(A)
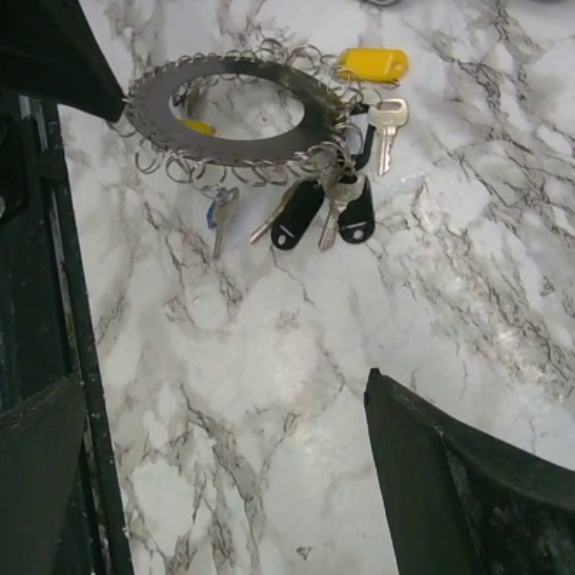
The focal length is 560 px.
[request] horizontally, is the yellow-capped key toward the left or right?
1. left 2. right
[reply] 2
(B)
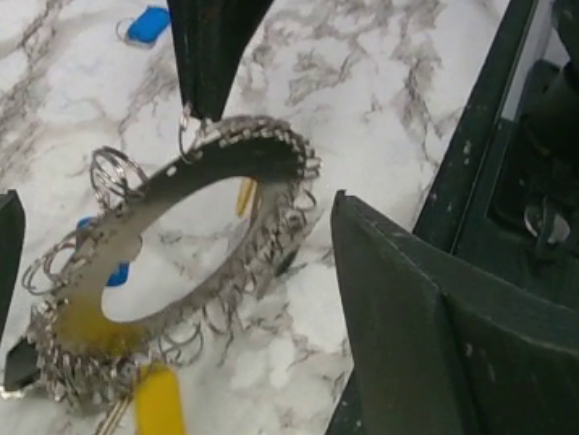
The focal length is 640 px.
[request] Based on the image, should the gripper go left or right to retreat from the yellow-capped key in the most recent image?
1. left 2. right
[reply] 2
